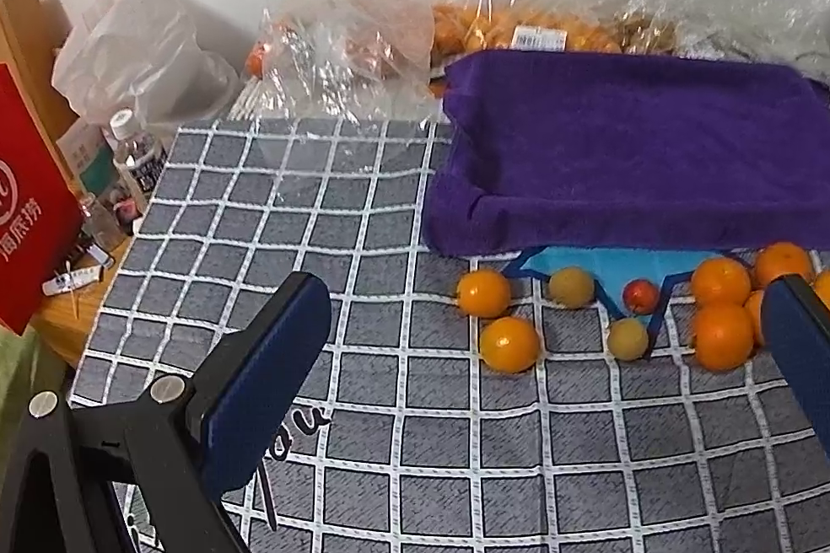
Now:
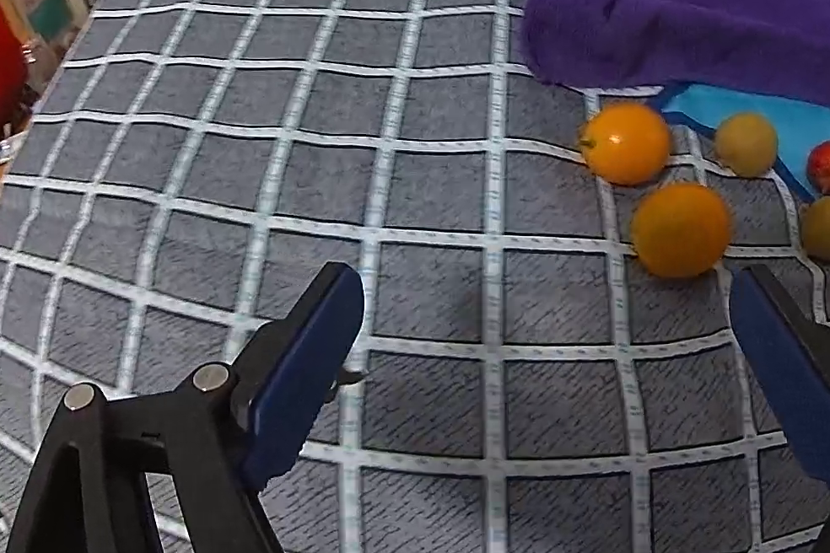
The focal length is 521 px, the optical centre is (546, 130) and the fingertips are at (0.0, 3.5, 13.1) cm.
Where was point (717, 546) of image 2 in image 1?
[524, 530]
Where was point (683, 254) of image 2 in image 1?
[508, 360]
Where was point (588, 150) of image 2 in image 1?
[458, 299]
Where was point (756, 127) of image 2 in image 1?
[578, 276]
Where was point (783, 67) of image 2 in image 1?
[609, 228]
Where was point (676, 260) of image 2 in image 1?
[504, 364]
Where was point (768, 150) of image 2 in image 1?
[588, 290]
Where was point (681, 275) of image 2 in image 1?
[513, 371]
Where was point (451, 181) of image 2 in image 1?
[382, 318]
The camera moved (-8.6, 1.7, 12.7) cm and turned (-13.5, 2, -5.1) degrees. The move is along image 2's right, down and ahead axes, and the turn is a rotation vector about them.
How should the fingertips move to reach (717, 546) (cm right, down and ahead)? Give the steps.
Match in image 1: (524, 530)
Lens distortion: too large to triangulate
Depth by eye: about 11.5 cm
Right of the camera: about 5.2 cm
Down from the camera: about 12.8 cm
From the fingertips = (right, down, depth) - fingertips = (5.2, 12.8, 11.5) - (0.0, 3.5, 13.1) = (5.2, 9.3, -1.6) cm
Between the fingers? no
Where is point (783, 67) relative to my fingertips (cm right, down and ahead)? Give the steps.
Match in image 1: (609, 228)
Lens distortion: too large to triangulate
Depth by eye: about 22.8 cm
Right of the camera: about 11.2 cm
Down from the camera: about -3.0 cm
From the fingertips = (right, down, depth) - fingertips = (11.2, -3.0, 22.8) - (0.0, 3.5, 13.1) = (11.2, -6.5, 9.7) cm
Between the fingers? no
